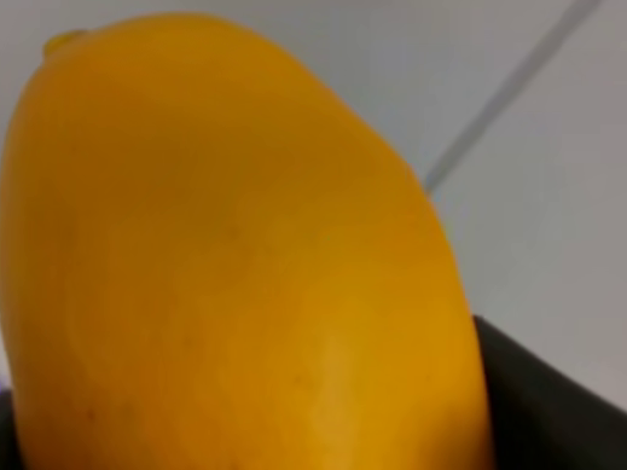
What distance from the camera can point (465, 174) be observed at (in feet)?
1.696

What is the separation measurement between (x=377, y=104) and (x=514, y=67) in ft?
0.297

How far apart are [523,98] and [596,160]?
0.235ft

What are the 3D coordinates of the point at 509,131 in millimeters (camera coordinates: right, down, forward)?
(129, -69, 479)

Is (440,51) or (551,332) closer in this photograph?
(440,51)

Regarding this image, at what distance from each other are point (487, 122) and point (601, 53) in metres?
0.082

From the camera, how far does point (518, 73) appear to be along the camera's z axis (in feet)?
1.457

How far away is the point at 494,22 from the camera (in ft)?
1.377

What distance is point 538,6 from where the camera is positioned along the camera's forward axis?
0.408 m

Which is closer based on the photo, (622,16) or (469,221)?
(622,16)

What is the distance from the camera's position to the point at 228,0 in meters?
0.438

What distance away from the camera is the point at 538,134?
0.477m

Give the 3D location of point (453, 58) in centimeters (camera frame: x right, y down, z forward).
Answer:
(8.6, -10.8, 44.4)

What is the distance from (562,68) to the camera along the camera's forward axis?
436 millimetres

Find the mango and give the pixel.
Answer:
[247,295]

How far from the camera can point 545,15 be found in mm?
411

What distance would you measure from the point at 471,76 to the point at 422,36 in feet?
0.138
